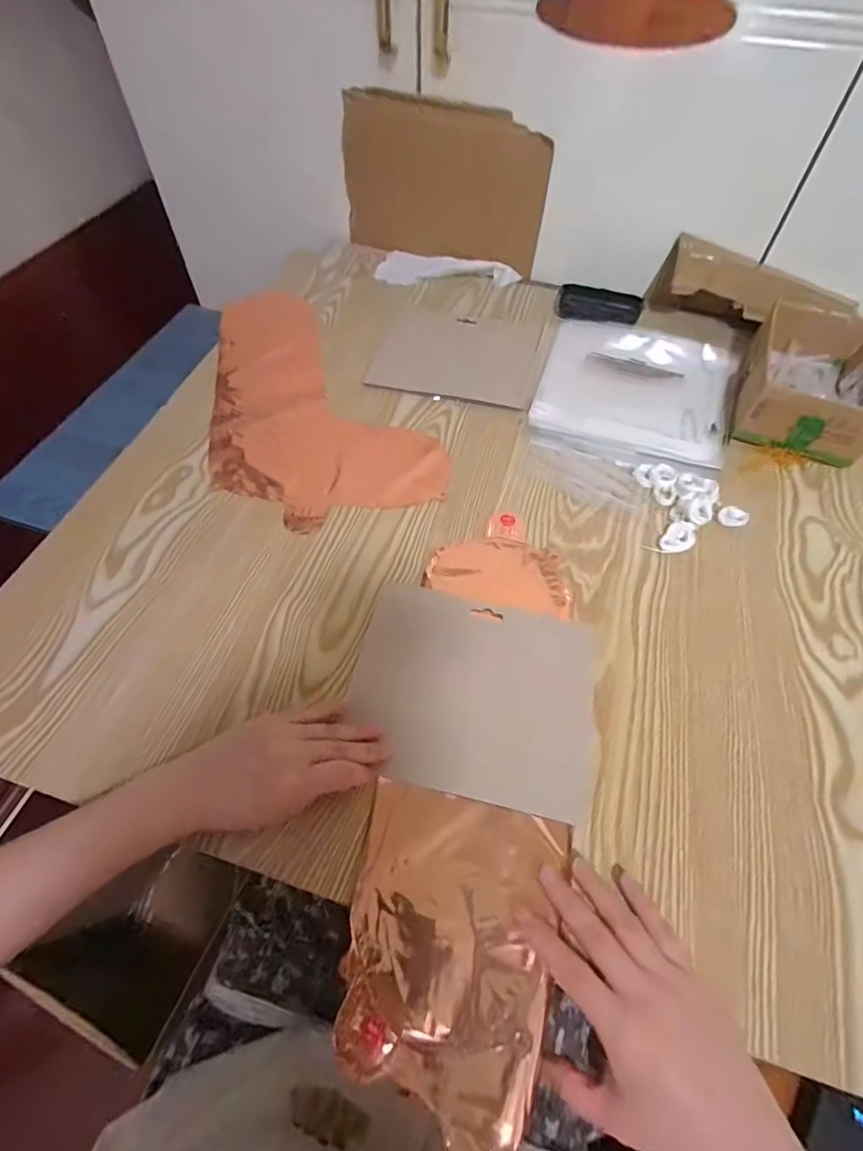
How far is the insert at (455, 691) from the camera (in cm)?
42.3
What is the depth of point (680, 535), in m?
0.49
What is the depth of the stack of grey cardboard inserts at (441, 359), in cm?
66.1
